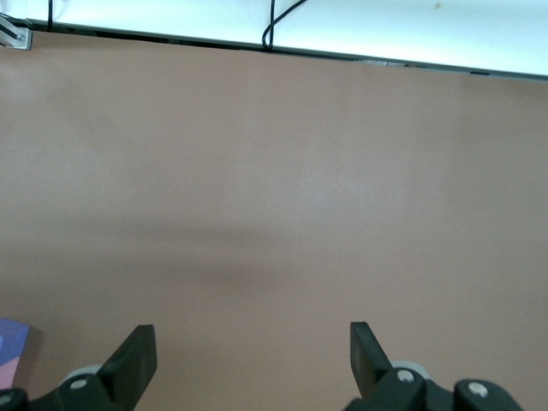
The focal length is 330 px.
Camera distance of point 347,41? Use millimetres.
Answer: 628
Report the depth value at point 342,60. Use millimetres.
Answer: 644
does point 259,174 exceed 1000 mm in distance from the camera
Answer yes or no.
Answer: No
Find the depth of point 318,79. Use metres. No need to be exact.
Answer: 0.63
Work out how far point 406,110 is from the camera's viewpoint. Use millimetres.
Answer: 628
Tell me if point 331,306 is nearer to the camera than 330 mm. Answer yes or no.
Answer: No
